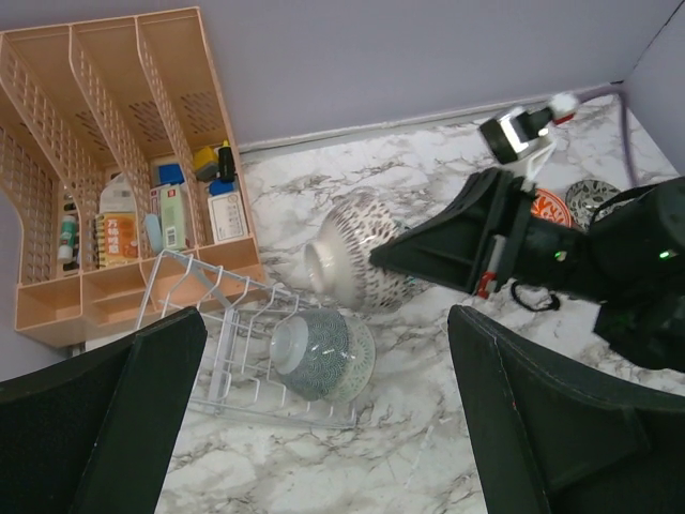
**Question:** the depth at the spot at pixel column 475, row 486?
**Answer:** 55.8 cm from the camera.

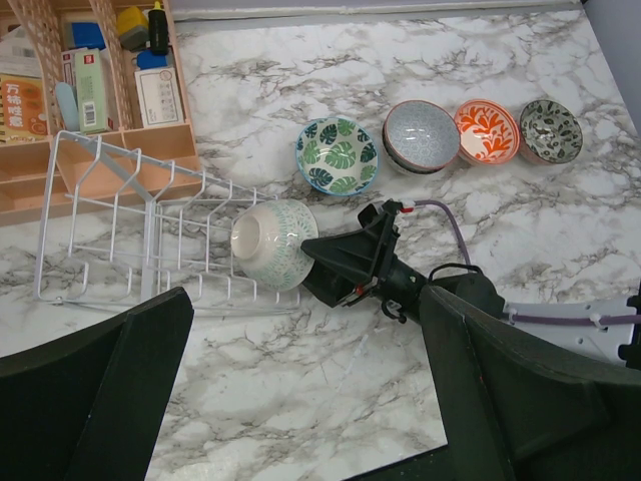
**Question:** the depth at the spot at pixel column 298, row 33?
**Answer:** 66.7 cm from the camera.

